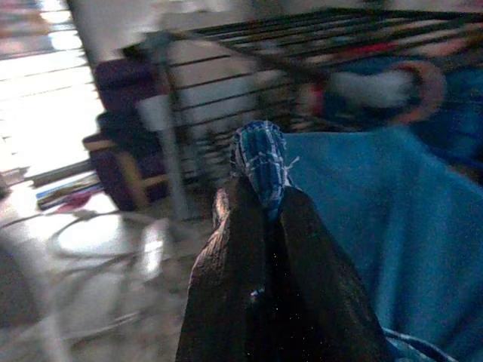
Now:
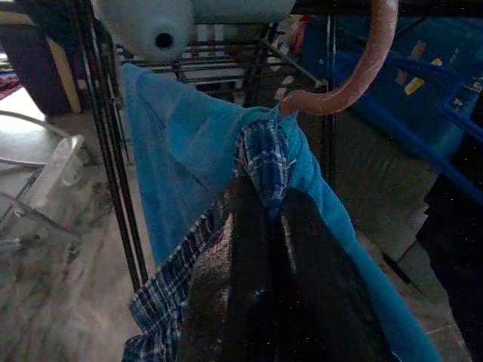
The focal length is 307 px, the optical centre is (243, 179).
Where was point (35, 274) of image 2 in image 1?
[154, 339]
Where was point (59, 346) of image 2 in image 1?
out of view
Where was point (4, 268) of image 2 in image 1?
[128, 339]
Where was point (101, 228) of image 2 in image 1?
hidden
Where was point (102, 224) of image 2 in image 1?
hidden
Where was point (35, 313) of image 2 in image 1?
out of view
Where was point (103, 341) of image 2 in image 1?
out of view
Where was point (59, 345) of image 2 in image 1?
out of view
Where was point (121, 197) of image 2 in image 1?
hidden
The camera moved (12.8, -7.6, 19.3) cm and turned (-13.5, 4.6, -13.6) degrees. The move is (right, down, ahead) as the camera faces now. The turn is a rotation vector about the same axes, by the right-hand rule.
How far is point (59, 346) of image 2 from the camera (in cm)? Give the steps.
Match in image 1: out of view, so can't triangulate
Depth by eye ≈ 72.4 cm
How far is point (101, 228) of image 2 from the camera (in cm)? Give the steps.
Match in image 1: hidden, so can't triangulate
Depth by eye ≈ 97.7 cm
